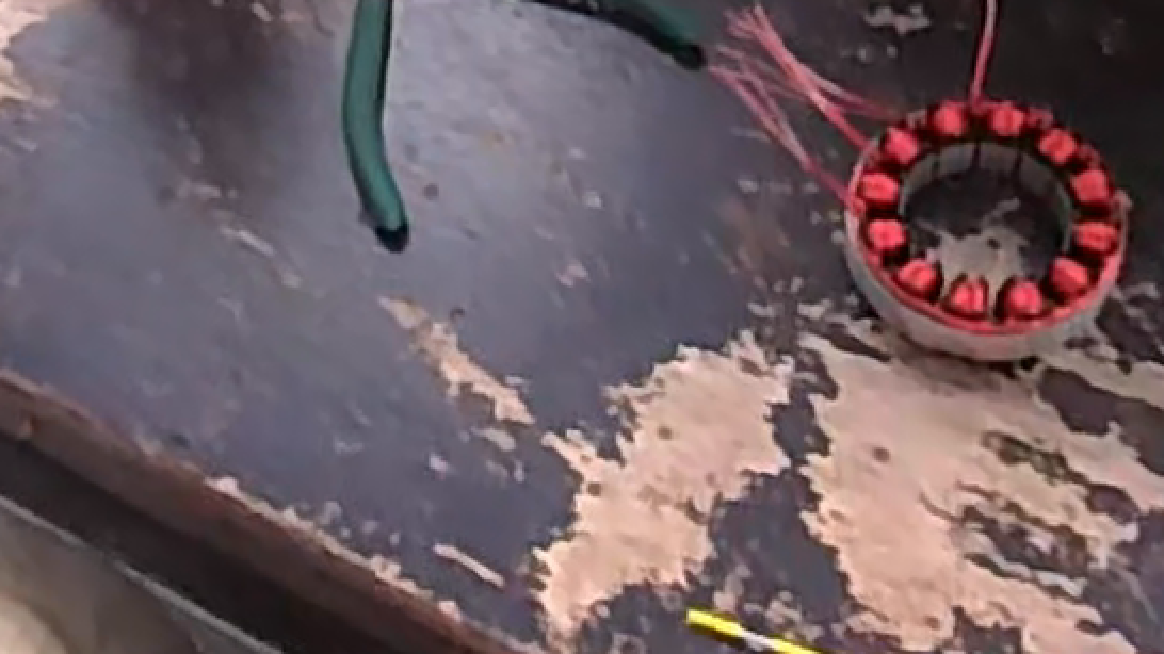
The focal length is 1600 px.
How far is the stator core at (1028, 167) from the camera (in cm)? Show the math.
Edge pixels: (843, 231), (1127, 231)
Physical size ≈ 9.3 cm
Size in the image = 1127 - 843 = 284 px
Depth = focal length * physical size / size in the image = 1600 * 9.3 / 284 = 52.4 cm
